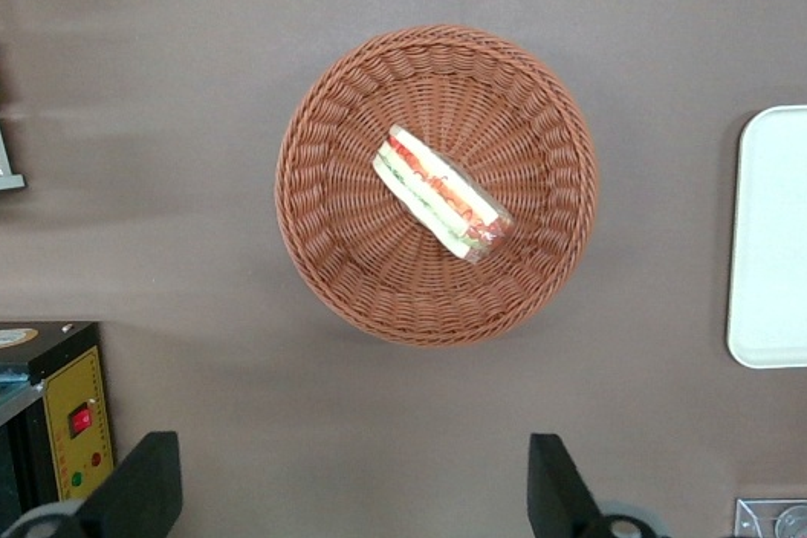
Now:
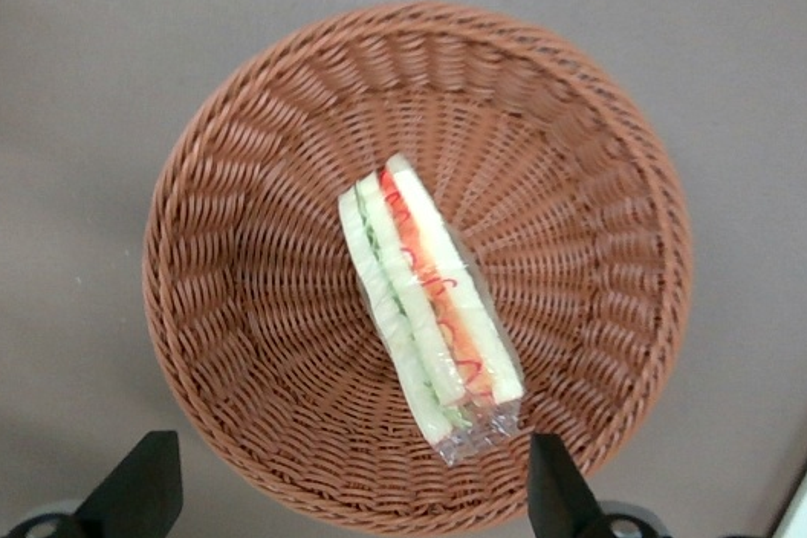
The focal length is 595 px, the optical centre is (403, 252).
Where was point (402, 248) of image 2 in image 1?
[414, 172]
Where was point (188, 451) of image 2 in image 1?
[349, 348]
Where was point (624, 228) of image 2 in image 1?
[539, 111]
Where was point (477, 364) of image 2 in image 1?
[470, 211]
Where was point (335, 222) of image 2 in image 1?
[376, 178]
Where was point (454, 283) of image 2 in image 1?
[446, 177]
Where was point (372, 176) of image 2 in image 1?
[385, 143]
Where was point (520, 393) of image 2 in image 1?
[496, 215]
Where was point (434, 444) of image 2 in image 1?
[463, 257]
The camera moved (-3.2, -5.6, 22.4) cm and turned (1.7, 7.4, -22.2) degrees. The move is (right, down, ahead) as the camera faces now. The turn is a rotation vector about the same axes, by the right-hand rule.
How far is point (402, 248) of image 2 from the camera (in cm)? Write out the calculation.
Same point in image 1: (414, 172)
Lens distortion: small
Without the rotation = (414, 172) rotated by (-1.7, -7.4, 22.2) degrees = (365, 185)
Shift in y = 185 - 248 = -63 px
Pixels from centre = 185 - 252 = -67 px
Depth = (focal length * move down - pixels from centre * move ahead) / shift = (595 * (-5.6) - (-67) * 22.4) / (-63) = (-3332 - (-1500.8)) / (-63) = -1831.2 / (-63) = 29.1 cm
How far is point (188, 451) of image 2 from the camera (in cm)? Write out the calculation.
Same point in image 1: (349, 348)
Lens distortion: small
Without the rotation = (349, 348) rotated by (-1.7, -7.4, 22.2) degrees = (235, 325)
Shift in y = 325 - 451 = -126 px
Pixels from centre = 325 - 252 = 73 px
Depth = (focal length * move down - pixels from centre * move ahead) / shift = (595 * (-5.6) - 73 * 22.4) / (-126) = (-3332 - 1635.2) / (-126) = -4967.2 / (-126) = 39.4 cm
